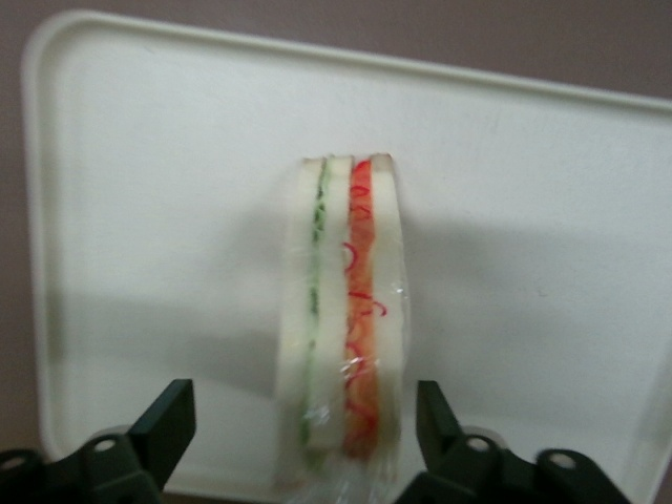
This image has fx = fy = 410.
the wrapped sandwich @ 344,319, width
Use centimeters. 5
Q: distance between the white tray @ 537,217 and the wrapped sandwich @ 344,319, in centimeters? 13
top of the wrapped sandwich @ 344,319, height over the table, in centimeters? 10
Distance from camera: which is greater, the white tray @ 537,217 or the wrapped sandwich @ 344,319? white tray
